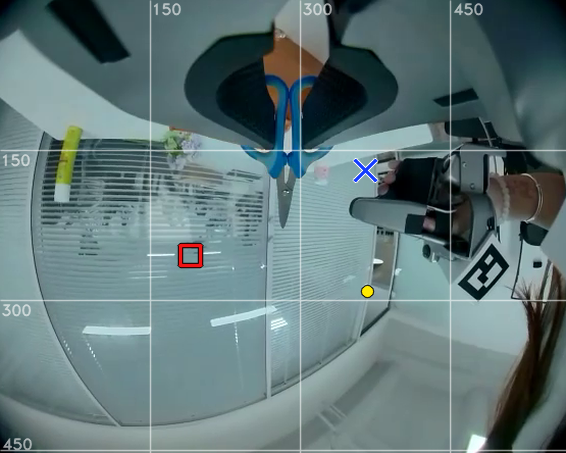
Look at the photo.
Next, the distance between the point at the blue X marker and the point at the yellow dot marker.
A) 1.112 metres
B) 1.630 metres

A

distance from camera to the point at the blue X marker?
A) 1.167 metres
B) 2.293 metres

A

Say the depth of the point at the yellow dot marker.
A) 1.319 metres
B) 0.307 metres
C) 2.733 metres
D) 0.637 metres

A

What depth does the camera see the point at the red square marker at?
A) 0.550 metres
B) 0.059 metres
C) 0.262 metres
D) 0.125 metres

A

